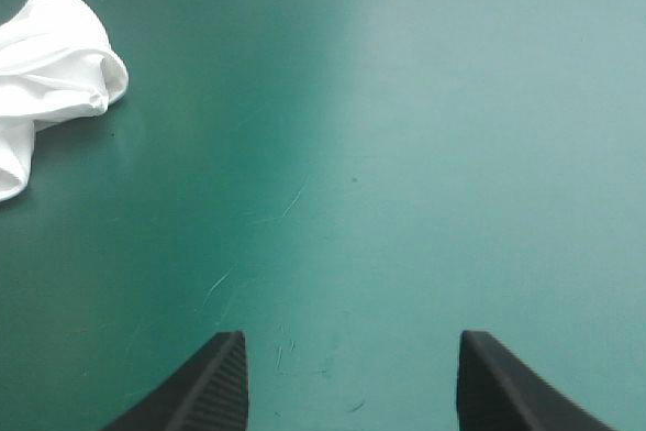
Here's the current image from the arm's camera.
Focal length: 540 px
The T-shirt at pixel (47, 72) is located 0.356 metres from the end effector's fingertips.
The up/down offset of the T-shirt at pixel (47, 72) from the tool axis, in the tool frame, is 0.040 metres up.
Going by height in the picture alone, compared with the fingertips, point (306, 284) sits higher.
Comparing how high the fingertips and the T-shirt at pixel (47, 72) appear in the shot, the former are lower.
